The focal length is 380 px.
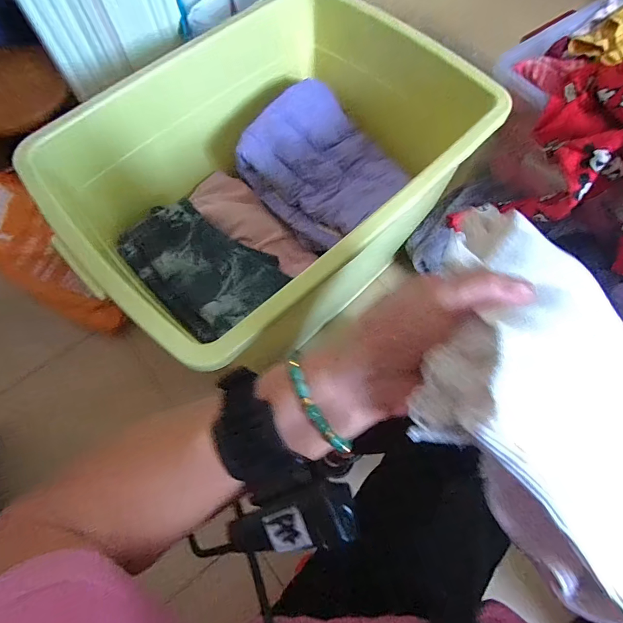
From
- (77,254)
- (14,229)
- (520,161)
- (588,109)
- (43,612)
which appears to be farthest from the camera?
(520,161)

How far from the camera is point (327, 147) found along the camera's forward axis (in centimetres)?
69.0

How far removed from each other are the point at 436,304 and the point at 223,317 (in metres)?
0.44

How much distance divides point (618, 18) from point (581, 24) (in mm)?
56

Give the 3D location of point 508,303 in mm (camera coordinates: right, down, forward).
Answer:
(103, -4, 197)

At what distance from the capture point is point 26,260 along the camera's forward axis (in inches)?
24.04

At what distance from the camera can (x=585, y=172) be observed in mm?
524

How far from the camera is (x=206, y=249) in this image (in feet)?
2.13

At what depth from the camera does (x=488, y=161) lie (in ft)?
2.30

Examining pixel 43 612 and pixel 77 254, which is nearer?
pixel 43 612

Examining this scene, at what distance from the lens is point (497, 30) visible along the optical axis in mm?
1370

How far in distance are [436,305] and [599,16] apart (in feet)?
2.64

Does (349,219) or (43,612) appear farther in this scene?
(349,219)

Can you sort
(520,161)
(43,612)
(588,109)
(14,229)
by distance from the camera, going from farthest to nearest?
(520,161) > (14,229) > (588,109) > (43,612)

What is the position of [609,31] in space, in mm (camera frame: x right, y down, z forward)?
(489, -459, 620)

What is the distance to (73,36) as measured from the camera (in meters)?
0.61

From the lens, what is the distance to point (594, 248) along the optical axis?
657 mm

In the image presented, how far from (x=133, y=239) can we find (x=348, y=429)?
54.5cm

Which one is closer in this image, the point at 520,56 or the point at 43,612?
the point at 43,612

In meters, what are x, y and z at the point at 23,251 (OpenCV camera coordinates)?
(-0.461, -0.096, 0.605)

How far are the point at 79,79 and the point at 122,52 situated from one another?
0.302 ft

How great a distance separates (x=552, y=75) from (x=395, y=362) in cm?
65.7

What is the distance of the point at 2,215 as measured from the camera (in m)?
0.58
